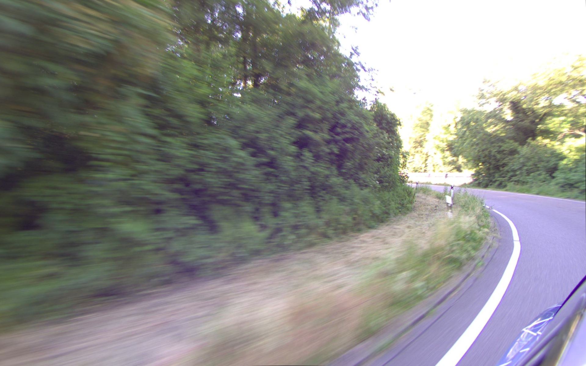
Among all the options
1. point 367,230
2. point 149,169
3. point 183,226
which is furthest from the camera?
point 367,230

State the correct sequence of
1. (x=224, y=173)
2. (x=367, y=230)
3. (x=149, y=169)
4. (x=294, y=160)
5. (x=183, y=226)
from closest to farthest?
(x=149, y=169), (x=183, y=226), (x=224, y=173), (x=294, y=160), (x=367, y=230)

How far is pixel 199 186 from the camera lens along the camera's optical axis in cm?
655

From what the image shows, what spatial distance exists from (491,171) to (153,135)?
124 ft

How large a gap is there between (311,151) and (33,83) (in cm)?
730

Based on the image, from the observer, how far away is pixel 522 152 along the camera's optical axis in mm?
30798

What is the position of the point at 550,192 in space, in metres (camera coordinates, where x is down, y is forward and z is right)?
(0.90, 21.76, 18.76)

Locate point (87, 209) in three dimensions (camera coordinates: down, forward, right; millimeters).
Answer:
(479, 5073, -3372)

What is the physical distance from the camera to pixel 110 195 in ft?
14.8

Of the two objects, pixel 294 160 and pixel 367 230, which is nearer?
pixel 294 160

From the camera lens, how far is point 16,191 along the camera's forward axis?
4.58 metres

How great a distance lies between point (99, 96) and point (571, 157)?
1138 inches

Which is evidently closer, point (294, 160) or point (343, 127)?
point (294, 160)

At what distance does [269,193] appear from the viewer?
25.0 ft

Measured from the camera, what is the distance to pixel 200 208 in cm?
685

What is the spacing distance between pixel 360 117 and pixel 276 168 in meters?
4.47

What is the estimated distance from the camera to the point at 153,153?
20.8 feet

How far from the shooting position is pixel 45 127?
14.6 feet

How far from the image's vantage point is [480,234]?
7515 mm

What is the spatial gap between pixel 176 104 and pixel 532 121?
134 feet

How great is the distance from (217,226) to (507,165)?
109ft

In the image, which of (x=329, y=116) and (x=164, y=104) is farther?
(x=329, y=116)

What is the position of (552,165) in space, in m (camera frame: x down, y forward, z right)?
(-1.11, 25.03, 21.80)
